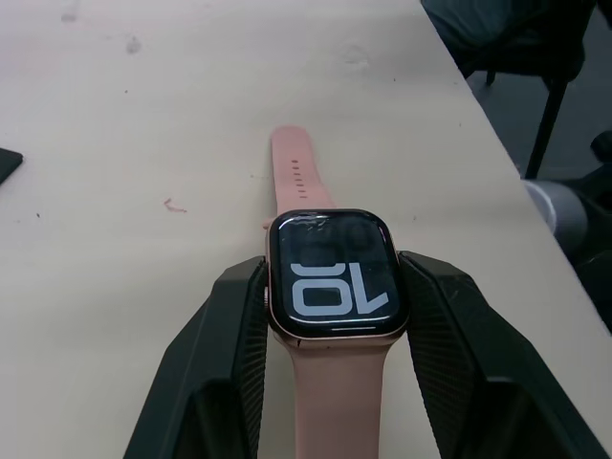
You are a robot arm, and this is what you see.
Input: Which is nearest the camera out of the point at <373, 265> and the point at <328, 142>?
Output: the point at <373, 265>
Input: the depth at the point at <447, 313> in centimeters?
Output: 6.9 centimetres
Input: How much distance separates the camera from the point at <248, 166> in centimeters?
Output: 19.6 centimetres
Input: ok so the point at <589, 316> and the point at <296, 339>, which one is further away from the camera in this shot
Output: the point at <589, 316>
